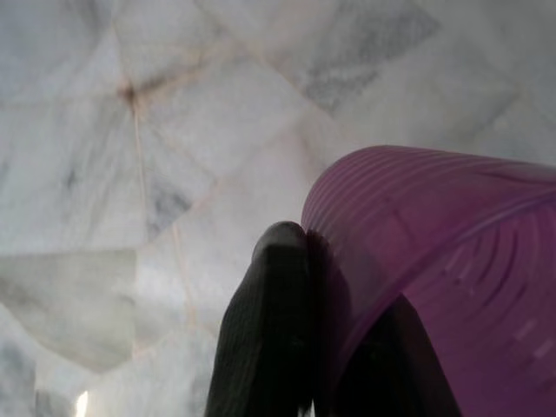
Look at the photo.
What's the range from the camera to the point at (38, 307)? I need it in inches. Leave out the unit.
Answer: 31.0
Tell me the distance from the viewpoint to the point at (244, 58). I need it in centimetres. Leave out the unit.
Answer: 69.7
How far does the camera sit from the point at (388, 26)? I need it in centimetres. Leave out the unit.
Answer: 66.6
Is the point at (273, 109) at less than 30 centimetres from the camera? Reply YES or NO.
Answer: NO
